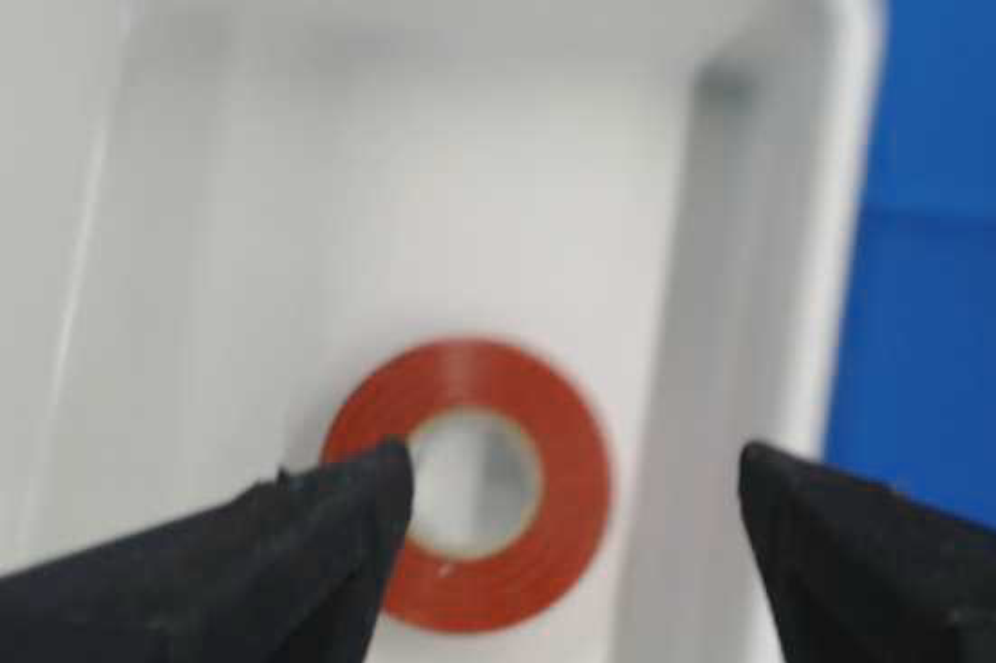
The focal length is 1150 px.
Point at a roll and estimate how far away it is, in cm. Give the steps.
Pixel: (570, 486)
Edge pixels: (419, 345), (536, 617)
Size in pixels = √((536 − 419)² + (617 − 345)²) = 296 px
Actual size ≈ 7.5 cm
Depth = focal length × actual size / size in pixels = 1150 × 7.5 / 296 = 29.1 cm
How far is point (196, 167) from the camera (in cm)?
32.0
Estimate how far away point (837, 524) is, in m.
0.122
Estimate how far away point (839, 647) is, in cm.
13.6
